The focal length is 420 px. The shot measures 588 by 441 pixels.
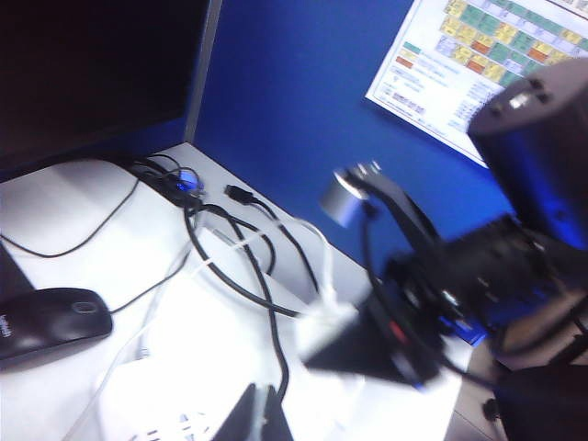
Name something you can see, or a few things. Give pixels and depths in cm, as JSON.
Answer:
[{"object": "mouse", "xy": [51, 322], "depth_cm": 34.5}]

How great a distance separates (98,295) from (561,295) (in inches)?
14.91

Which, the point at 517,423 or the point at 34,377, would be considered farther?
the point at 517,423

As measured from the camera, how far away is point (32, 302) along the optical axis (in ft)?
1.135

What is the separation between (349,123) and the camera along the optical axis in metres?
0.563

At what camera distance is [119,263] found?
0.457 metres

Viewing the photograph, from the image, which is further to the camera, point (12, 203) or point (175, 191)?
point (175, 191)

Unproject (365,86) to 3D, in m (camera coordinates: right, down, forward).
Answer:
(0.080, -0.170, 0.527)

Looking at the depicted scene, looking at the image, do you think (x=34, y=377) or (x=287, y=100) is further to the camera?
(x=287, y=100)

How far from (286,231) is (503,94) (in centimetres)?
47.5

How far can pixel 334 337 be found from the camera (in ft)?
0.865

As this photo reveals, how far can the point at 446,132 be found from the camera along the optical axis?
19.53 inches

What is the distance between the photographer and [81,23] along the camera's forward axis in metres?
0.291

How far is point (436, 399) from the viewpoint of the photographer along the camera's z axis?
53.3 centimetres

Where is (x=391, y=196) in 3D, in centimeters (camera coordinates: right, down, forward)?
(5.5, -1.6, 25.4)

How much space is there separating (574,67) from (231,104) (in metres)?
0.533

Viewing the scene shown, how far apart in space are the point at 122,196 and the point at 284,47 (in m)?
0.288

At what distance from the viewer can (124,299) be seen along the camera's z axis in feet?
1.400
